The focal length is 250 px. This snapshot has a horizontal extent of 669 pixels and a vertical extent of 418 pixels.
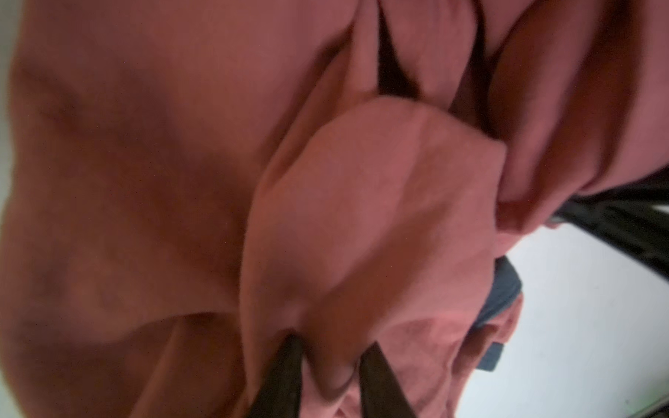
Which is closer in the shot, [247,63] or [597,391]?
[247,63]

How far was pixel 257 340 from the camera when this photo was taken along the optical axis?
77 millimetres

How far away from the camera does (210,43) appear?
67 millimetres

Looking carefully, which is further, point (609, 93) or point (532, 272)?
point (532, 272)

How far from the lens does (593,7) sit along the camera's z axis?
0.066 metres

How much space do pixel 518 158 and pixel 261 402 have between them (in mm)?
108

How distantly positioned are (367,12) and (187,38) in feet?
0.163

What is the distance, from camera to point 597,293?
19.0 cm

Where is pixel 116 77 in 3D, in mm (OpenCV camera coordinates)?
(-64, -36, 72)

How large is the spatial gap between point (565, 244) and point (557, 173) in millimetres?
117

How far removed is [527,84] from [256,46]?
83 millimetres

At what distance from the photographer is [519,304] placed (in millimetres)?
134

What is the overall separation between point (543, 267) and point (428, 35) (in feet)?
0.551

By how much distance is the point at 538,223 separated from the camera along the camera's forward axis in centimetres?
9.8

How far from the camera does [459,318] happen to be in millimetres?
106

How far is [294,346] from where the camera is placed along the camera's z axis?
3.31 inches

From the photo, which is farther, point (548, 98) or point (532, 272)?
point (532, 272)

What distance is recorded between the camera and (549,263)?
167 mm

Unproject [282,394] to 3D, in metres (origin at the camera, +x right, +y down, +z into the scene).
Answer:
(-0.014, 0.046, 0.066)

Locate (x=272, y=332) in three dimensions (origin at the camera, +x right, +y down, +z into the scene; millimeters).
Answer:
(-20, 36, 78)

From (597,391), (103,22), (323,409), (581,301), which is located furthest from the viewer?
(597,391)

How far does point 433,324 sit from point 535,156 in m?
0.071

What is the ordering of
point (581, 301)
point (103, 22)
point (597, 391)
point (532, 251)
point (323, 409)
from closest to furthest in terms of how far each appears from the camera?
point (103, 22)
point (323, 409)
point (532, 251)
point (581, 301)
point (597, 391)
